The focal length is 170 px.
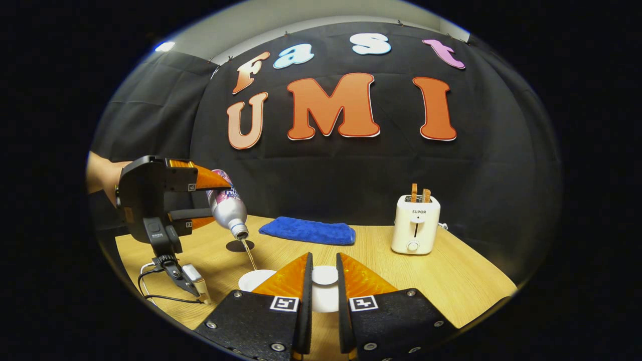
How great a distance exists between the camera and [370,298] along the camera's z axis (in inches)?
2.55

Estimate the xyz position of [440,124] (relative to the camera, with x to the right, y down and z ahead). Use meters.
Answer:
(0.400, -0.231, 0.397)

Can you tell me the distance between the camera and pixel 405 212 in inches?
13.32

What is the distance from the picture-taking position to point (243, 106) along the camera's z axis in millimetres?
696

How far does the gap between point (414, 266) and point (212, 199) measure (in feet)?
1.458

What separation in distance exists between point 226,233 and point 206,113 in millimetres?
948

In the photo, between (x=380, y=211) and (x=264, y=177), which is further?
(x=264, y=177)

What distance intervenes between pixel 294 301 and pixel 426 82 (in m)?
0.712

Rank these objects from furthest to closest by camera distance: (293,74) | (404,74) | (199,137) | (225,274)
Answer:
(199,137)
(293,74)
(404,74)
(225,274)

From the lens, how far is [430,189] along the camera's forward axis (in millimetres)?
467

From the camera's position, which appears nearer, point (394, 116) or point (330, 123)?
point (394, 116)

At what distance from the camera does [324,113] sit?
1.818 ft

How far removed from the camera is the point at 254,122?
67.0 cm

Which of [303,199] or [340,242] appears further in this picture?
[303,199]

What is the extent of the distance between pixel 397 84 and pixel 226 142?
87.2cm

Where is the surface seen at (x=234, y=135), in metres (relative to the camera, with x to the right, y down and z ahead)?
(-0.464, -0.295, 0.720)

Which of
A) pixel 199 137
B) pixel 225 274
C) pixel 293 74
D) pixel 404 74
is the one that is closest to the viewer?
pixel 225 274

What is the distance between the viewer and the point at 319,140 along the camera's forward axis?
58.1 cm

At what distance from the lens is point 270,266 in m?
0.325

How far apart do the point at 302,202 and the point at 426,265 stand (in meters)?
0.511

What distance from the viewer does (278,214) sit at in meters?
0.691

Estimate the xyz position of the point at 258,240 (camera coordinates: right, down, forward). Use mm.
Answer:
(-213, 209, 474)

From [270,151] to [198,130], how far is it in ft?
2.368
